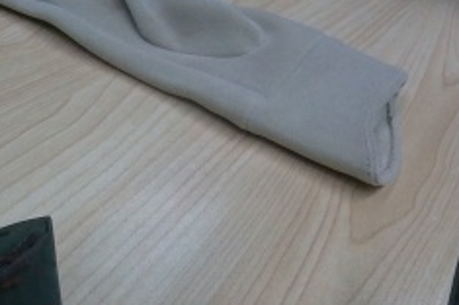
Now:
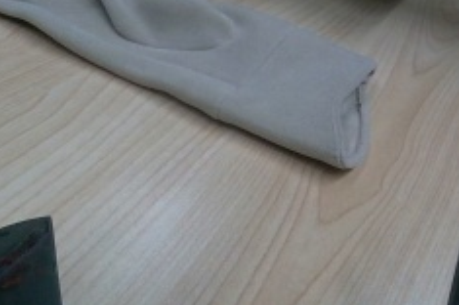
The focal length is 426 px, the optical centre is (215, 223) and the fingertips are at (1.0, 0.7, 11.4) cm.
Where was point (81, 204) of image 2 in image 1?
[106, 217]
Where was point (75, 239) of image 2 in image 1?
[100, 254]
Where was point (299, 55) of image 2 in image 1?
[329, 65]
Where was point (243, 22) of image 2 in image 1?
[271, 29]
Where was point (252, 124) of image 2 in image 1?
[282, 136]
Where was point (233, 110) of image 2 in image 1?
[262, 121]
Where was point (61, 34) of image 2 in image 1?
[84, 37]
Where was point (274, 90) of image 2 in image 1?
[304, 101]
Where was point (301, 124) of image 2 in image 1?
[333, 137]
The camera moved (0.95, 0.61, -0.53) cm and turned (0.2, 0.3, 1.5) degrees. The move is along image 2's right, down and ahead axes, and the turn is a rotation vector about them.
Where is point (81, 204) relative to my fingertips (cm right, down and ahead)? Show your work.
Match in image 1: (106, 217)
Lens distortion: small
With the camera's turn undone = (106, 217) rotated by (-0.2, -0.3, -1.5) degrees = (104, 221)
Parallax in x = 104 - 81 = 23 px
Pixels from centre = 104 - 215 = -111 px
Depth = (focal length * move right - pixels from centre * move ahead) / parallax = (426 * 0.95 - (-111) * (-0.53)) / 23 = (404.7 - 58.83) / 23 = 345.87 / 23 = 15.0 cm
Right of the camera = (x - centre x) * depth / focal length = (81 - 215) * 15.0 / 426 = -4.7 cm
Down from the camera = (y - centre y) * depth / focal length = (204 - 223) * 15.0 / 426 = -0.7 cm
From the fingertips = (right, down, depth) - fingertips = (-4.7, -0.7, 15.0) - (1.0, 0.7, 11.4) = (-5.7, -1.4, 3.6) cm
Between the fingers? no
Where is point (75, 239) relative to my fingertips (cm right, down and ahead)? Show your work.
Match in image 1: (100, 254)
Lens distortion: small
With the camera's turn undone = (100, 254) rotated by (-0.2, -0.3, -1.5) degrees = (98, 259)
Parallax in x = 98 - 75 = 23 px
Pixels from centre = 98 - 215 = -117 px
Depth = (focal length * move right - pixels from centre * move ahead) / parallax = (426 * 0.95 - (-117) * (-0.53)) / 23 = (404.7 - 62.01) / 23 = 342.69 / 23 = 14.9 cm
Right of the camera = (x - centre x) * depth / focal length = (75 - 215) * 14.9 / 426 = -4.9 cm
Down from the camera = (y - centre y) * depth / focal length = (239 - 223) * 14.9 / 426 = 0.6 cm
From the fingertips = (right, down, depth) - fingertips = (-4.9, 0.6, 14.9) - (1.0, 0.7, 11.4) = (-5.9, -0.1, 3.5) cm
Between the fingers? no
